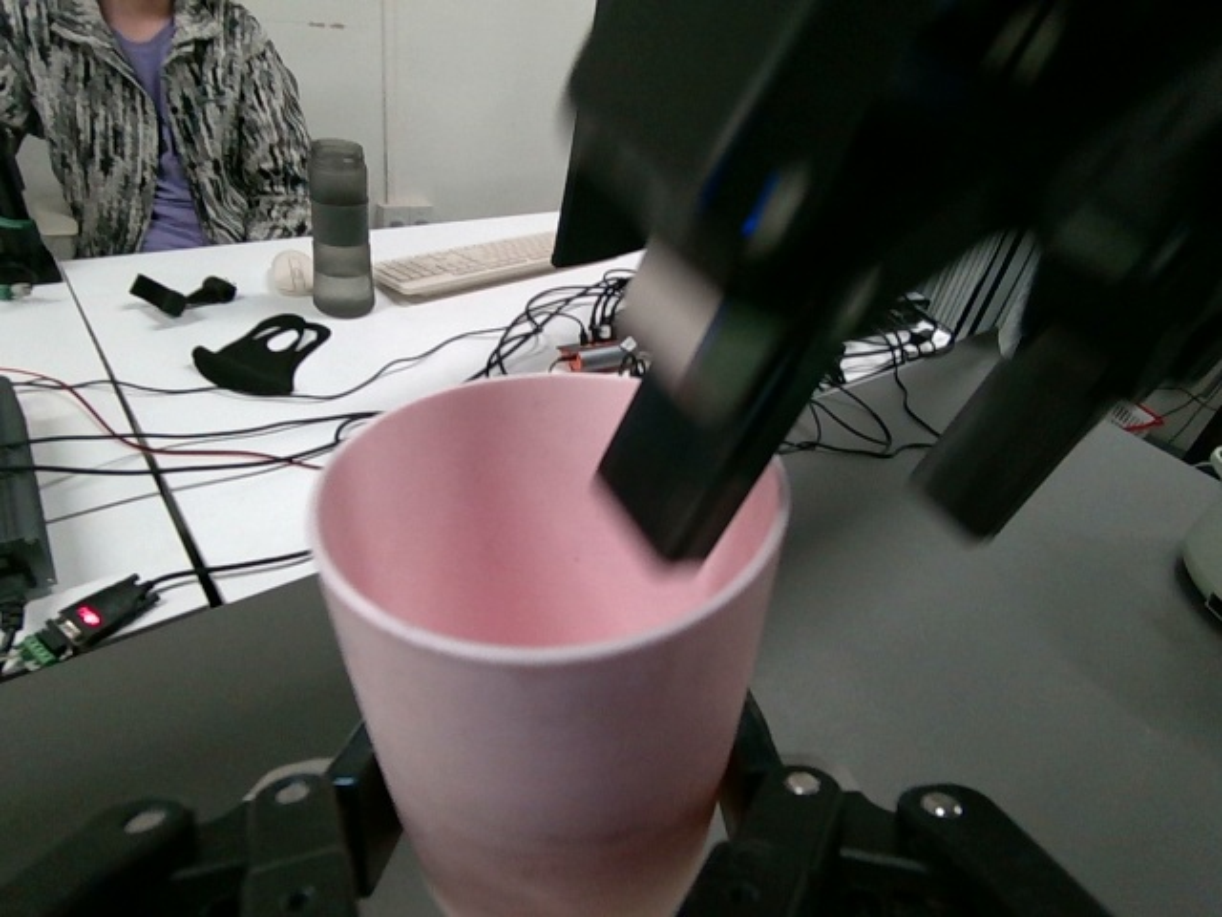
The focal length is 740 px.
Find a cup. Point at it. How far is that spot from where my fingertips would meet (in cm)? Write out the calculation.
Where the fingertips would meet: pixel (570, 746), depth ≈ 16.4 cm
Cup: pixel (548, 677), depth ≈ 8.1 cm
Ahead = object depth - fingertip depth = 8.1 - 16.4 = -8.3 cm
Right of the fingertips ≈ 0.3 cm
Down from the fingertips ≈ -3.9 cm
Straight-line distance = sqrt(ahead^2 + right^2 + down^2) = sqrt((-8.3)^2 + 0.3^2 + (-3.9)^2) = 9.2 cm
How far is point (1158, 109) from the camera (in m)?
0.112
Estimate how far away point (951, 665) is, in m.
0.673
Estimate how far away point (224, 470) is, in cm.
71.8
